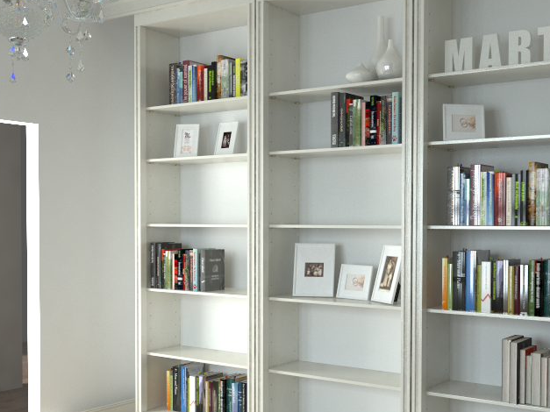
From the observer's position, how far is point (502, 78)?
3797mm

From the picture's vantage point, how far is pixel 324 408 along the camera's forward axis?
451cm

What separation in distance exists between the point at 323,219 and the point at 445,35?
4.07ft

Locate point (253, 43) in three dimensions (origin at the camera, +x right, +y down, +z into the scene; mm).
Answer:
(-116, -904, 4383)

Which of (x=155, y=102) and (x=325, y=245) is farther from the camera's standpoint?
(x=155, y=102)

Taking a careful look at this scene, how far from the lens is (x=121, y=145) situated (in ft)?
17.6

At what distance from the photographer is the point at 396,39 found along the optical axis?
4277mm

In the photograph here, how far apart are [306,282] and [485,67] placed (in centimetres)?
152

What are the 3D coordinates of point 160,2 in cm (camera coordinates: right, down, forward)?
(-69, -123, 478)

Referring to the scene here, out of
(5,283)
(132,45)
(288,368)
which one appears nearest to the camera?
(288,368)

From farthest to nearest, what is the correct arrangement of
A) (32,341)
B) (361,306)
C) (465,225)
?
(32,341) → (361,306) → (465,225)

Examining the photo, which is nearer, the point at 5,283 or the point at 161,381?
the point at 161,381

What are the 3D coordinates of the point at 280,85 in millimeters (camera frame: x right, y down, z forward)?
(31, -690, 4502)

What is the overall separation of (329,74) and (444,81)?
32.8 inches

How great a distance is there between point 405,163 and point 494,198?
1.52ft

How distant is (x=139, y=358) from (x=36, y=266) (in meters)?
0.85

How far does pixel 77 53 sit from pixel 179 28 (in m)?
0.68

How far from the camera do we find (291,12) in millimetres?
4601

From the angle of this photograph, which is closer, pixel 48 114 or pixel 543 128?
pixel 543 128

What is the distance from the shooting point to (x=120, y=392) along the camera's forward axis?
531cm

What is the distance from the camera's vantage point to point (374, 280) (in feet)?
14.2

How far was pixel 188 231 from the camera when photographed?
5184 millimetres

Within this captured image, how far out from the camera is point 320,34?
457 centimetres
